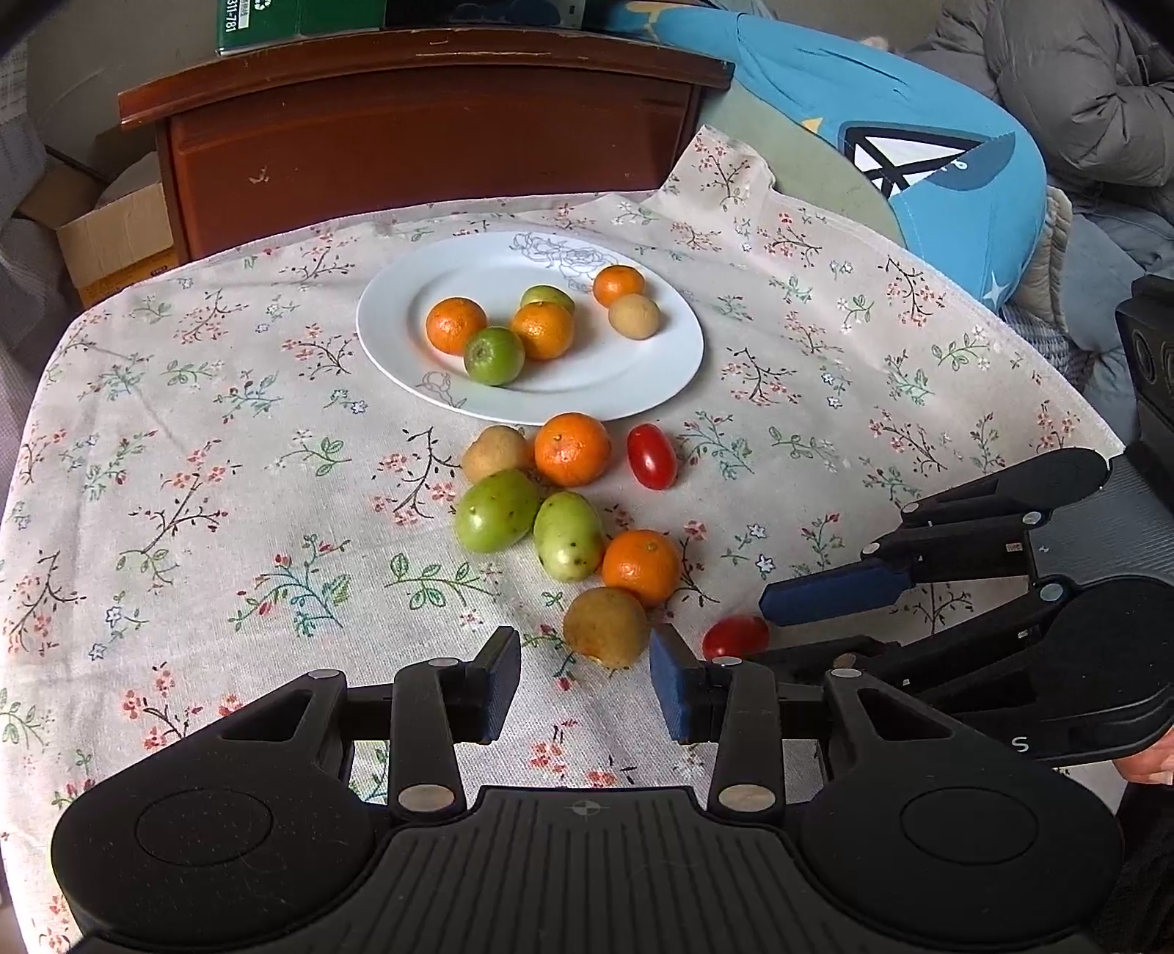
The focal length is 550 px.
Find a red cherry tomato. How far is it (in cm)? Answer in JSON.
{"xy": [650, 452], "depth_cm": 24.1}
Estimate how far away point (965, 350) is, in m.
0.303
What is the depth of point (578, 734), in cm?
17.1
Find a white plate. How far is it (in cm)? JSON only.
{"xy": [609, 376], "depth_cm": 29.0}
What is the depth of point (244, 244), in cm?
31.1
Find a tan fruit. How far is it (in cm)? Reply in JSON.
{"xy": [605, 624], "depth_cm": 18.0}
